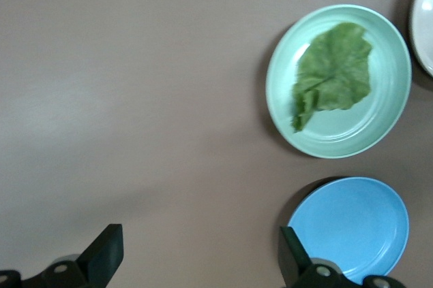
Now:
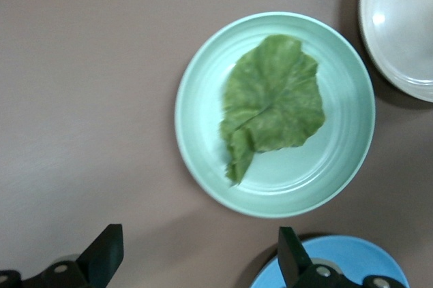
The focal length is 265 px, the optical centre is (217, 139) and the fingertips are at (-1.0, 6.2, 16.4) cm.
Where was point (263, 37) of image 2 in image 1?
[335, 23]
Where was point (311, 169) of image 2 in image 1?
[352, 127]
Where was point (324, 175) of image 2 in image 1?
[362, 133]
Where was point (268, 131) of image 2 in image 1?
[329, 94]
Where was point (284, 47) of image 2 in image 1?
[353, 32]
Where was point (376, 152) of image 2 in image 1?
[402, 122]
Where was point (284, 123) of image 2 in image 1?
[340, 90]
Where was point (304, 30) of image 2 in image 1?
[367, 20]
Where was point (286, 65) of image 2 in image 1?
[350, 47]
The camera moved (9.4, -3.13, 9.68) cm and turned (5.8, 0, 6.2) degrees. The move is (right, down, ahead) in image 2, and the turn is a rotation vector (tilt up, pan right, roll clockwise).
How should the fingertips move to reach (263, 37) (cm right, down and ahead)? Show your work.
Match in image 1: (335, 23)
Lens distortion: small
Without the rotation = (335, 23) rotated by (-5.8, 0, -6.2) degrees = (319, 42)
Parallax in x = 319 - 263 = 56 px
Pixels from centre = 319 - 217 = 102 px
Depth = (focal length * move right - pixels from centre * move ahead) / parallax = (265 * 9.4 - 102 * 9.68) / 56 = (2491 - 987.36) / 56 = 1503.64 / 56 = 26.9 cm
Right of the camera = (x - centre x) * depth / focal length = (263 - 217) * 26.9 / 265 = 4.7 cm
Down from the camera = (y - centre y) * depth / focal length = (37 - 139) * 26.9 / 265 = -10.4 cm
From the fingertips = (right, down, depth) - fingertips = (4.7, -10.4, 26.9) - (-1.0, 6.2, 16.4) = (5.7, -16.6, 10.5) cm
Between the fingers? no
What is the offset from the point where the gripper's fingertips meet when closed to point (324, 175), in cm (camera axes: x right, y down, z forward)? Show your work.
Match in image 1: (362, 133)
Lens distortion: small
Without the rotation = (362, 133) rotated by (-5.8, 0, -6.2) degrees = (362, 144)
Parallax in x = 362 - 324 = 38 px
Pixels from centre = 362 - 217 = 145 px
Depth = (focal length * move right - pixels from centre * move ahead) / parallax = (265 * 9.4 - 145 * 9.68) / 38 = (2491 - 1403.6) / 38 = 1087.4 / 38 = 28.6 cm
Right of the camera = (x - centre x) * depth / focal length = (324 - 217) * 28.6 / 265 = 11.5 cm
Down from the camera = (y - centre y) * depth / focal length = (175 - 139) * 28.6 / 265 = 3.9 cm
From the fingertips = (right, down, depth) - fingertips = (11.5, 3.9, 28.6) - (-1.0, 6.2, 16.4) = (12.5, -2.3, 12.2) cm
Between the fingers? no
